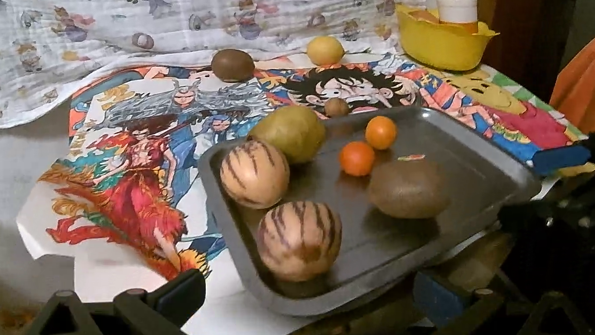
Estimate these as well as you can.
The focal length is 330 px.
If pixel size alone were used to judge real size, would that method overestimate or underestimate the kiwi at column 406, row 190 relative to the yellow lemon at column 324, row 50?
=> overestimate
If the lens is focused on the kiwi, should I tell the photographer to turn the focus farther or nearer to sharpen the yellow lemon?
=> farther
